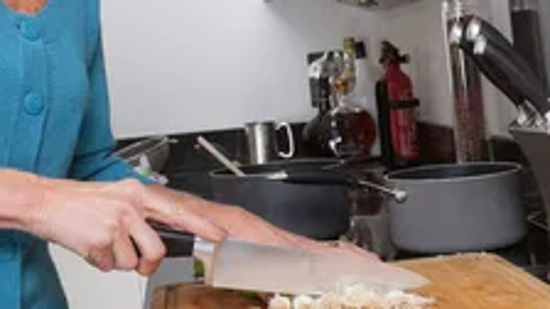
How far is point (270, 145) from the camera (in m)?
3.117
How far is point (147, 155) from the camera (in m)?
2.855
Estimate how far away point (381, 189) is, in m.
1.550
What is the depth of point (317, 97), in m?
3.102
